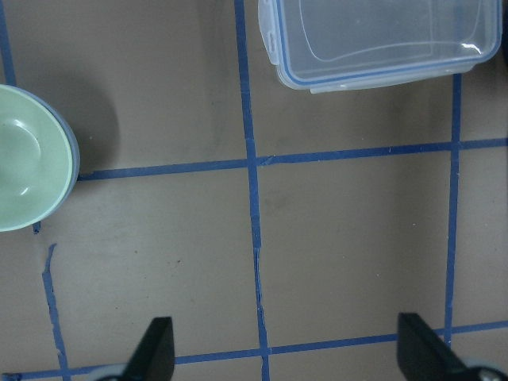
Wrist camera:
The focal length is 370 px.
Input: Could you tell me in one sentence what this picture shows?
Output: A pale green bowl and a clear plastic container sit on a grey-brown surface marked with a grid of blue lines, with dark gripper fingers at the bottom edge.
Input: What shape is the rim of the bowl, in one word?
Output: Round
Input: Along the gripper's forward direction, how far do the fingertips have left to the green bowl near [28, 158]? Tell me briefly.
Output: Roughly 23.9 cm ahead of the tips.
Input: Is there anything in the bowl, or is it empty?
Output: It's empty.
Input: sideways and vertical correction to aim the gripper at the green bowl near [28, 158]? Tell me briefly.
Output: 25.5 cm to the left and 6.6 cm up, then it's aligned.
